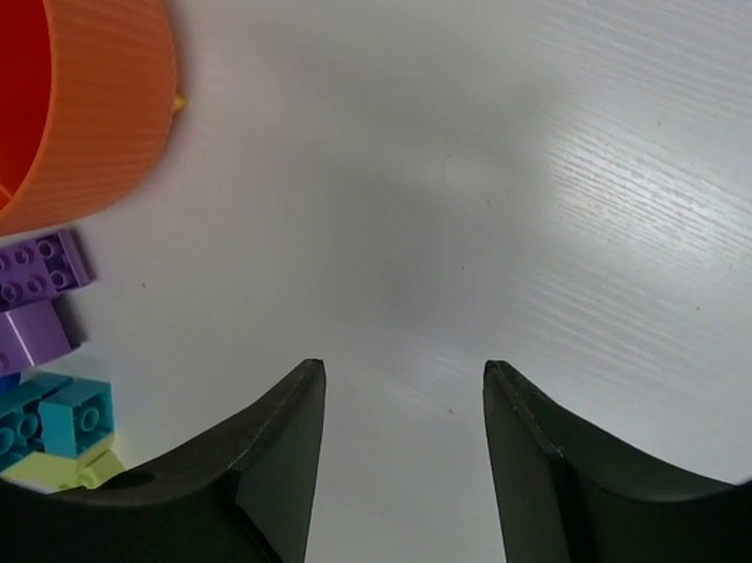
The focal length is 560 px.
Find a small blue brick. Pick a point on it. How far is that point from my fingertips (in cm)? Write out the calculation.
Where the fingertips would meet: at (402, 371), depth: about 14.9 cm
Small blue brick: at (77, 415), depth: about 30.3 cm
Ahead = object depth - fingertip depth = 30.3 - 14.9 = 15.4 cm
Right of the fingertips: about -18.0 cm
Down from the fingertips: about 4.7 cm
Total distance = sqrt(ahead^2 + right^2 + down^2) = sqrt(15.4^2 + (-18.0)^2 + 4.7^2) = 24.2 cm
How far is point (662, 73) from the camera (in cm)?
23.2
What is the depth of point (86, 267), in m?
0.304
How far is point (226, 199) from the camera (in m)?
0.280
